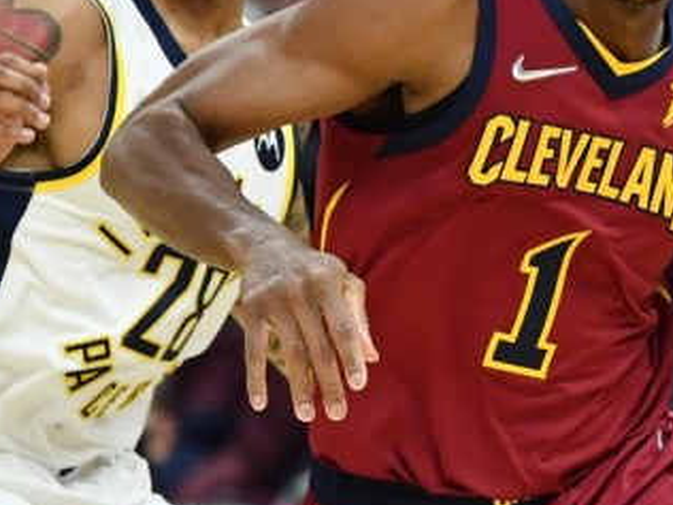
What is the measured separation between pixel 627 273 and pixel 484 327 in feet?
0.92

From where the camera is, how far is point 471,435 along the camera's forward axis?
9.28 metres

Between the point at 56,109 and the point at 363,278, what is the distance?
0.75 meters

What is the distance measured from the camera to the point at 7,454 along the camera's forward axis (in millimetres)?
9905

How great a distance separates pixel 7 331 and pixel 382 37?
1258 mm

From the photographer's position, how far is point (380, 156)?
9.22 m

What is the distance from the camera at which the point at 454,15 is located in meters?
9.05

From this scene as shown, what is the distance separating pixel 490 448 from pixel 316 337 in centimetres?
150

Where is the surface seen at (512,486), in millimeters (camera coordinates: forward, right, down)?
(9287, 287, 383)

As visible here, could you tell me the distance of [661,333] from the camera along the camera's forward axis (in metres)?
9.80

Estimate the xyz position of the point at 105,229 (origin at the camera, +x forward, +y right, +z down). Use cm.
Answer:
(984, -40, -4)

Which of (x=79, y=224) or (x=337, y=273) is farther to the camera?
(x=79, y=224)

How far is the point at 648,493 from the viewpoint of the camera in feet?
30.7

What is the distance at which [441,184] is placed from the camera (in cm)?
913

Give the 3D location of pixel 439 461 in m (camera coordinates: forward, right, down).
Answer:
(9.30, 0.17, 0.34)

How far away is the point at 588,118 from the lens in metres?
9.19

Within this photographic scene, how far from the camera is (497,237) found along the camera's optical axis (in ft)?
30.2

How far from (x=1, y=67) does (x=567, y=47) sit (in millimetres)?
925

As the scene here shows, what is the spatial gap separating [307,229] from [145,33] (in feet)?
2.35
